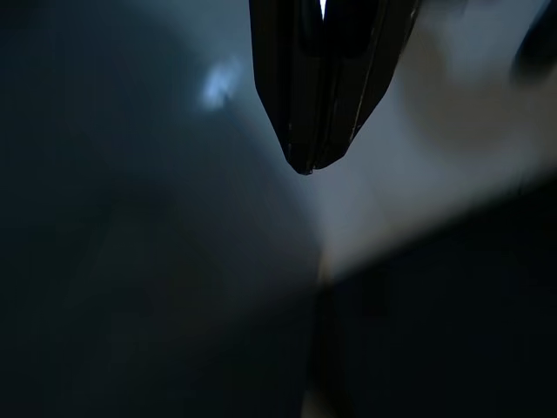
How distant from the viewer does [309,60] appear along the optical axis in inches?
2.79

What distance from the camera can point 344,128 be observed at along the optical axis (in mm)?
84

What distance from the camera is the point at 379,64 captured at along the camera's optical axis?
71 mm

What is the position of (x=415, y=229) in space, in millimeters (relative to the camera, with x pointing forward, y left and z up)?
(831, -330, -35)

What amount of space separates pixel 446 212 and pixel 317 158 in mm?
830

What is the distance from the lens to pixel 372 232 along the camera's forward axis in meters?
0.83

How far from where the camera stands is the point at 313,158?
0.09 m

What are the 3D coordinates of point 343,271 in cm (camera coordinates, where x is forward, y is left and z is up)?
(83.0, -15.5, -13.5)

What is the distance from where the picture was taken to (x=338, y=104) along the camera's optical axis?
0.08 m

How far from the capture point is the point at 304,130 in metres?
0.09

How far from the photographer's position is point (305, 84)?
0.243ft

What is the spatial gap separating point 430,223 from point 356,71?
2.718 ft

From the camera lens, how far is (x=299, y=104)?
0.08 meters

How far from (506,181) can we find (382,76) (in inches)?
35.80

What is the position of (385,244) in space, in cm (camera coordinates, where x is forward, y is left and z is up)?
(82.3, -25.5, -7.0)

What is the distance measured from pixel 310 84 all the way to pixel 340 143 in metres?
0.02
